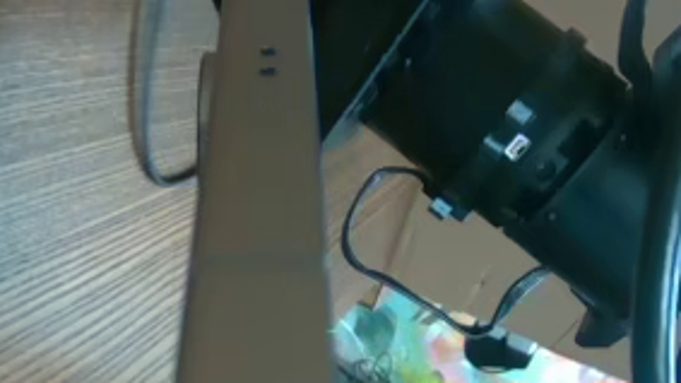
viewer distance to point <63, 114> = 25.7 cm.
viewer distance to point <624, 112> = 22.0 cm.
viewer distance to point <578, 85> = 21.8 cm.
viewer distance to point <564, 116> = 21.6 cm.
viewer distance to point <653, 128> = 21.9 cm.
